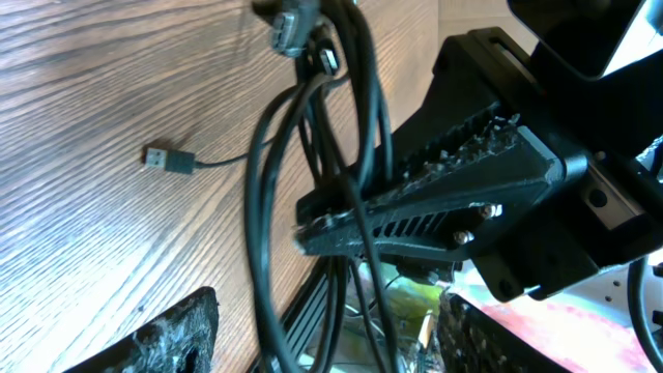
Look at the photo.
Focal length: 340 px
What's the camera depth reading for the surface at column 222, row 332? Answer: 31.4 centimeters
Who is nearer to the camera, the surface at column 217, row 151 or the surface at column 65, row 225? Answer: the surface at column 65, row 225
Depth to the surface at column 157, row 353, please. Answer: 6.4 centimeters
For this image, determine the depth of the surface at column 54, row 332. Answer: 19.1 centimeters
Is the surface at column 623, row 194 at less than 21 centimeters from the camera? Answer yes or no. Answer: yes
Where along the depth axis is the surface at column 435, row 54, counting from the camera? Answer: 77.5 centimeters
